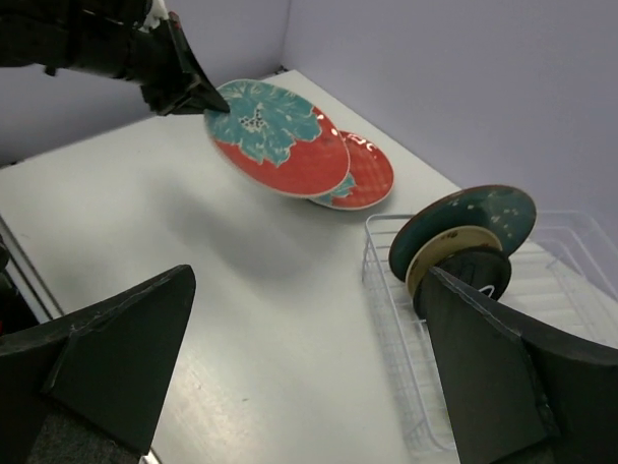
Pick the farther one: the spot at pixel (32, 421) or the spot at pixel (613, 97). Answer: spot at pixel (613, 97)
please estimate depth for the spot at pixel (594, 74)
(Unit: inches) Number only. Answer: 22.2
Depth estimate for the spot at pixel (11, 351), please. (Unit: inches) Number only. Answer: 2.8
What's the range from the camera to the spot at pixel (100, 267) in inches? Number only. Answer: 22.7
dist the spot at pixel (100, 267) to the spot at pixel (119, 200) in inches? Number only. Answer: 5.1
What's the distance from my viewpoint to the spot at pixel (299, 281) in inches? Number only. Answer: 24.1
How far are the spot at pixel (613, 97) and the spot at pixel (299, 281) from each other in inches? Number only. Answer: 21.1
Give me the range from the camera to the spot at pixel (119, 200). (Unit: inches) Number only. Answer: 25.9
